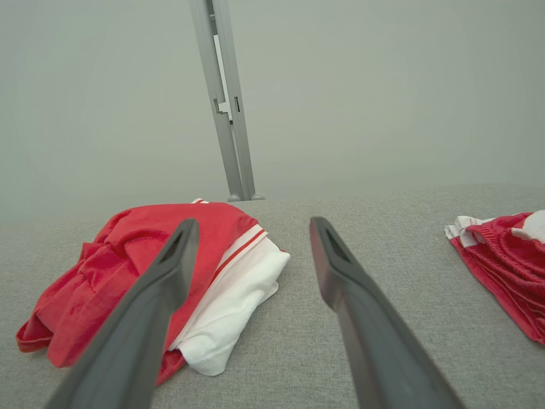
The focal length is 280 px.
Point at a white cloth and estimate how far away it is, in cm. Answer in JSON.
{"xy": [242, 287], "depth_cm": 24.8}
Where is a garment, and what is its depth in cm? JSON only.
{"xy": [532, 253], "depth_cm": 23.2}
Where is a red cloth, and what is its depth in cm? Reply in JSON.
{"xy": [76, 303], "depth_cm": 22.1}
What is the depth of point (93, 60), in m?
0.685
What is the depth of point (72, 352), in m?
0.204
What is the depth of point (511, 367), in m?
0.182
